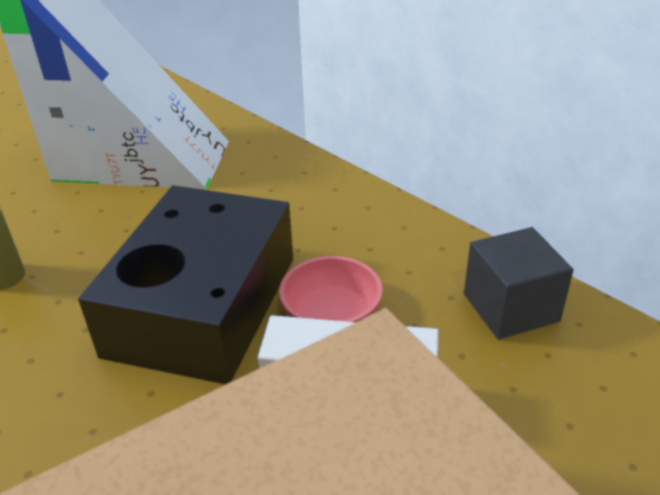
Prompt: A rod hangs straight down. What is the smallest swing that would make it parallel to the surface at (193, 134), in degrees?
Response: About 36 degrees.

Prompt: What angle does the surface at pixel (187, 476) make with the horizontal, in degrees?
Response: About 0 degrees.

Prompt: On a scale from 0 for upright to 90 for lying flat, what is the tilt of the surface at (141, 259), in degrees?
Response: About 0 degrees.

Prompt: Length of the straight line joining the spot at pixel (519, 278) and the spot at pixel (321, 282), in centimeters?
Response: About 10.9cm.

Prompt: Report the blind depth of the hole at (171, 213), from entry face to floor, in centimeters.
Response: About 0.4cm.

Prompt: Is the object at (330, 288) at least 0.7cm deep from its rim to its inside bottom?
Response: Yes.

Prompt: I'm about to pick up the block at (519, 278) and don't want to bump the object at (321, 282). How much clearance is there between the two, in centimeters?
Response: About 4.7cm.

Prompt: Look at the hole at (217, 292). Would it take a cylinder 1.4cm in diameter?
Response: No.

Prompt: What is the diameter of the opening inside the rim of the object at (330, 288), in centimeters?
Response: About 4.9cm.

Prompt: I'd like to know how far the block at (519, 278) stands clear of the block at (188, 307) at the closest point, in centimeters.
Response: About 10.0cm.

